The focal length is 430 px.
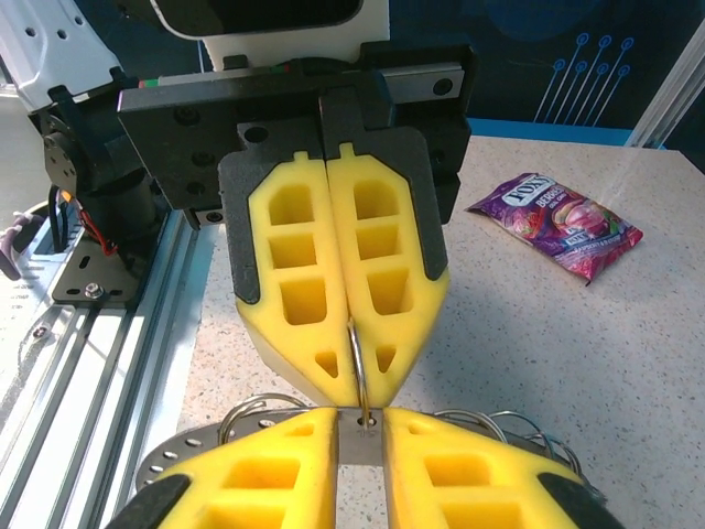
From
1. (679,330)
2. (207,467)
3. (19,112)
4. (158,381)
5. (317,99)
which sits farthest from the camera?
(19,112)

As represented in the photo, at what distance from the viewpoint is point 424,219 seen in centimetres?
10.7

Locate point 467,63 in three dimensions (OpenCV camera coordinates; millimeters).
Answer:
(35, -63, 131)

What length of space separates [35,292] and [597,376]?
500mm

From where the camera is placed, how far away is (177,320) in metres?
0.379

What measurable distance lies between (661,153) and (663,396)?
1.611 ft

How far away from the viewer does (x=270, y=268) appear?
0.332 feet

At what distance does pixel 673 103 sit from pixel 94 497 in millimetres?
900

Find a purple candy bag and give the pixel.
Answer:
[556,224]

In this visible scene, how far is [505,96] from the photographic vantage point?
69.5 centimetres

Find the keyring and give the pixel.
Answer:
(177, 461)

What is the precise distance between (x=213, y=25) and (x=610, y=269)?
50.5 cm

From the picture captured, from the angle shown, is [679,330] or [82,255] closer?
[82,255]

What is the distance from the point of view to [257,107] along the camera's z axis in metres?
0.116

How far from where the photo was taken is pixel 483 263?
463 mm

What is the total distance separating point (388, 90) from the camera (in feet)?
0.398

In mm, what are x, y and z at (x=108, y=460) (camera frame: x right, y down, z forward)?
(-168, 131, 292)

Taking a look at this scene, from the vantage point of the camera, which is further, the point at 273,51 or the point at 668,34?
the point at 668,34

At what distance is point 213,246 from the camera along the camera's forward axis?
17.45 inches
